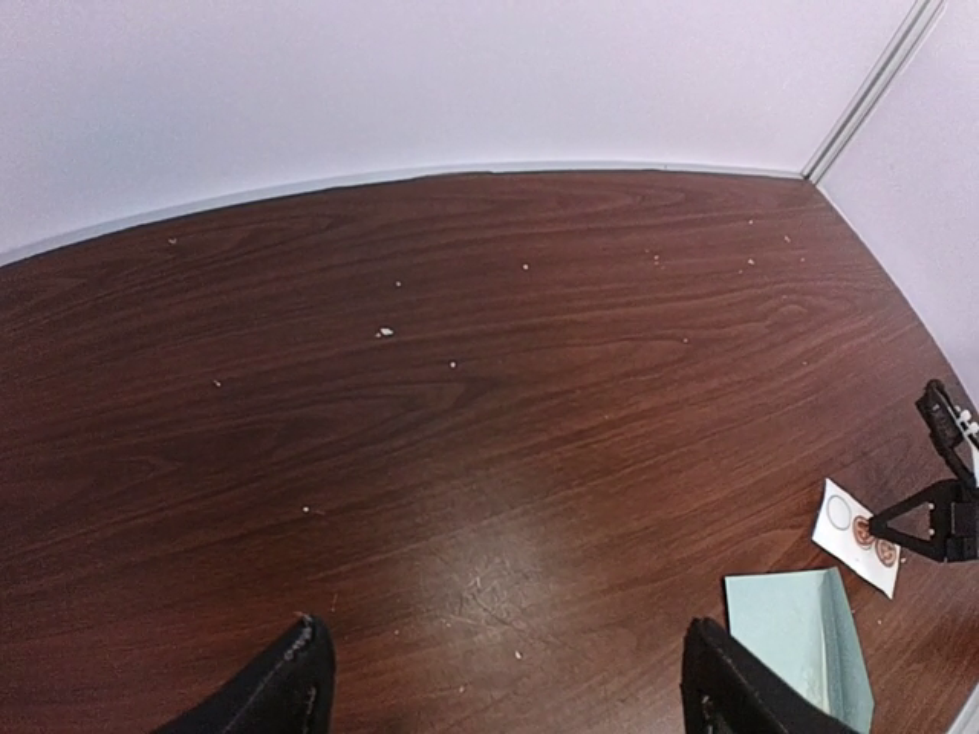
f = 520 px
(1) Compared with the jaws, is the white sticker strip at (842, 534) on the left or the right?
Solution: right
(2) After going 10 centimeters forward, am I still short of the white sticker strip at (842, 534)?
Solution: yes
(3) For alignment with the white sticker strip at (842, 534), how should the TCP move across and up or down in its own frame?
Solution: 28.8 centimeters to the right, 18.2 centimeters down
